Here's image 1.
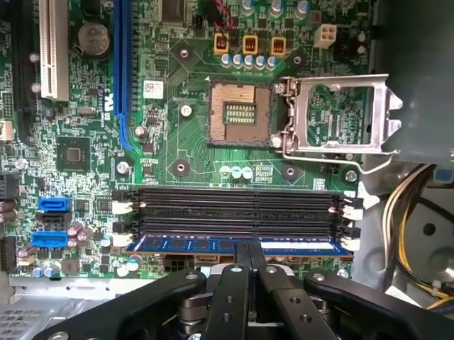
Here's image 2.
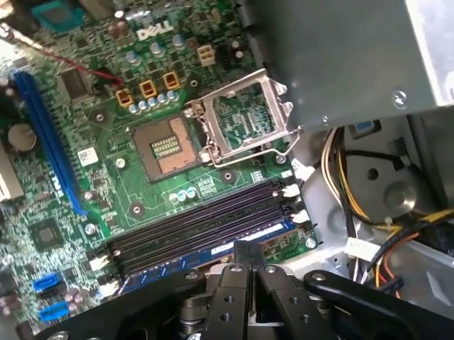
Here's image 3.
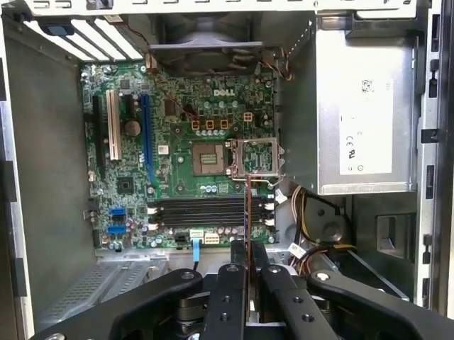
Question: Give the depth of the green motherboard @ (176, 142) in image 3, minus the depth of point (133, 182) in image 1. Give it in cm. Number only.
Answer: 17.3

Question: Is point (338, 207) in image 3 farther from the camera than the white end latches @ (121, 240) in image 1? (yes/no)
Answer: Yes

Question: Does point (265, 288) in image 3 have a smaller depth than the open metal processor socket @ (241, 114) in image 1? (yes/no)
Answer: Yes

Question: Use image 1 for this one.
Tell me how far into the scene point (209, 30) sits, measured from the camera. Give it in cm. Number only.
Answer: 18.2

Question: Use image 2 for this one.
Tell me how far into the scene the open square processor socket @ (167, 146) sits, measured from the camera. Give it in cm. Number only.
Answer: 21.3

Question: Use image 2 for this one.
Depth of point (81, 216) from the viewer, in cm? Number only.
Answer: 21.4

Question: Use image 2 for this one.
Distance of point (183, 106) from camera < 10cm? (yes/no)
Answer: No

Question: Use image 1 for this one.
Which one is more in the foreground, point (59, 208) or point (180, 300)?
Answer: point (180, 300)

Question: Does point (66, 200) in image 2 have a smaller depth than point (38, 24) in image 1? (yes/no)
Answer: No

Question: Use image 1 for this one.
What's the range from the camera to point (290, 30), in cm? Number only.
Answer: 18.4

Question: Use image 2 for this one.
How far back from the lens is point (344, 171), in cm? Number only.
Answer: 22.2

